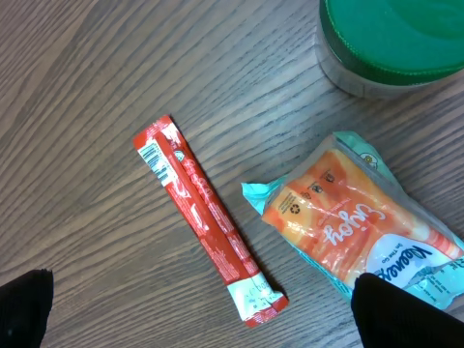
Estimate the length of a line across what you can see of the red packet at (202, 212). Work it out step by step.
Actual span ≈ 15.6 cm
Opposite edges: (148, 127), (270, 318)
Apparent span = sqrt((270 - 148)^2 + (318 - 127)^2) = 227 px
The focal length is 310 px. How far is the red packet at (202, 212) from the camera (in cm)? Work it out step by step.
Depth = focal length * actual span / apparent span = 310 * 15.6 / 227 = 21.3 cm
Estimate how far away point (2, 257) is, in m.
0.298
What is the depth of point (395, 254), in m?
0.146
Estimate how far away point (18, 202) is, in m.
0.282
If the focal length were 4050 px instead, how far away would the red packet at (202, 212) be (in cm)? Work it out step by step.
Depth = focal length * actual span / apparent span = 4050 * 15.6 / 227 = 278.3 cm
